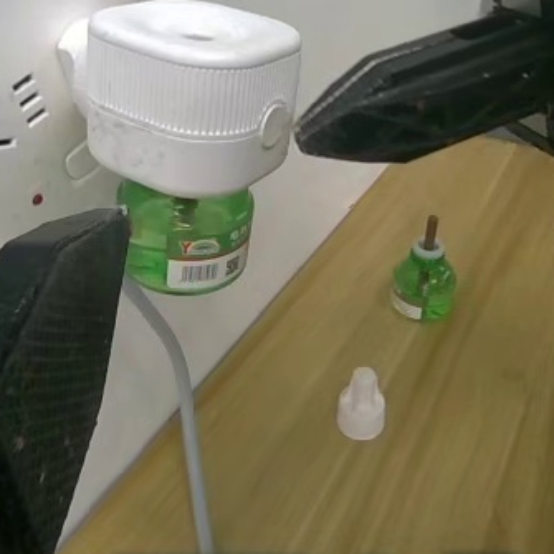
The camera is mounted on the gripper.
Horizontal move in the image needed to bring the small white cap at <361, 404> to the bottle: left.
The bottle is the target; the vertical direction the small white cap at <361, 404> needs to travel in the image is up.
toward the bottle, the camera-relative depth direction for the small white cap at <361, 404>: closer
